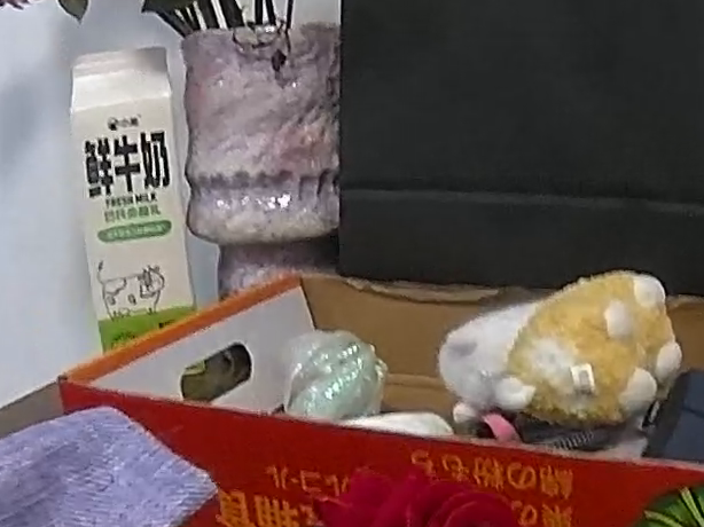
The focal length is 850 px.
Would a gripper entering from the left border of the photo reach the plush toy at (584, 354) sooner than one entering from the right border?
no
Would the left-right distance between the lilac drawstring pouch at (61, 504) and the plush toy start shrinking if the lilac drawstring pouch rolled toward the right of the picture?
yes
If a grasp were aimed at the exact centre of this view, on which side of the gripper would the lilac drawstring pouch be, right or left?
left
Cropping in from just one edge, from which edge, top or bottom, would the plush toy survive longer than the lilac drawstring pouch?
bottom
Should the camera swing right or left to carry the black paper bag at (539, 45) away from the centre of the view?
left
